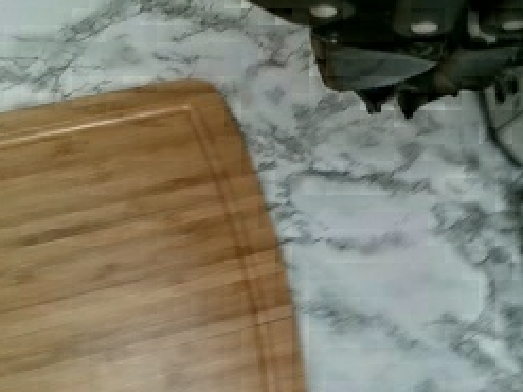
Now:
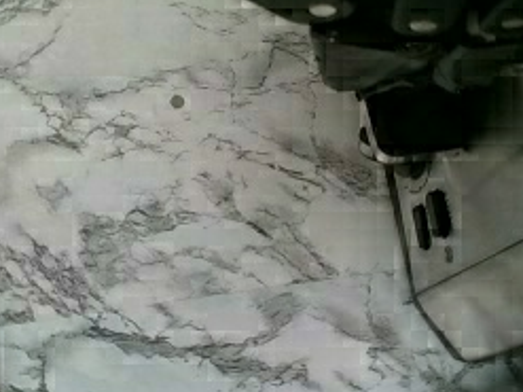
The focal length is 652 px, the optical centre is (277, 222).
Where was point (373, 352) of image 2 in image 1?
[467, 170]
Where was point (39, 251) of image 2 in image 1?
[273, 128]
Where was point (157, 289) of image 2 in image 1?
[341, 144]
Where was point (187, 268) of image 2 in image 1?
[356, 131]
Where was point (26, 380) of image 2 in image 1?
[279, 199]
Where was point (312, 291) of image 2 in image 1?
[428, 139]
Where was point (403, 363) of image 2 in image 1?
[484, 175]
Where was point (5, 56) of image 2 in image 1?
[232, 13]
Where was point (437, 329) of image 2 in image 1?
[505, 150]
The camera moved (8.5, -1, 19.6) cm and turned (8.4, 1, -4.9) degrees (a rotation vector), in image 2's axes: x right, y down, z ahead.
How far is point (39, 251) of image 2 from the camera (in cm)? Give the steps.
Match in image 1: (273, 128)
Lens distortion: small
Without the rotation = (273, 128) rotated by (-8.4, -1, 4.9) degrees = (266, 224)
Parallax in x = 266 − 39 = 227 px
Pixels from centre = 266 − 277 = -11 px
Depth = (focal length × move right − pixels from centre × move ahead) ÷ parallax = (652 × 8.5 − (-11) × 19.6) ÷ 227 = (5542 − (-215.6)) ÷ 227 = 5757.6 ÷ 227 = 25.4 cm
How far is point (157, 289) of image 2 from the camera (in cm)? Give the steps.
Match in image 1: (341, 144)
Lens distortion: small
Without the rotation = (341, 144) rotated by (-8.4, -1, 4.9) degrees = (331, 245)
Parallax in x = 331 − 157 = 174 px
Pixels from centre = 331 − 277 = 54 px
Depth = (focal length × move right − pixels from centre × move ahead) ÷ parallax = (652 × 8.5 − 54 × 19.6) ÷ 174 = (5542 − 1058.4) ÷ 174 = 4483.6 ÷ 174 = 25.8 cm
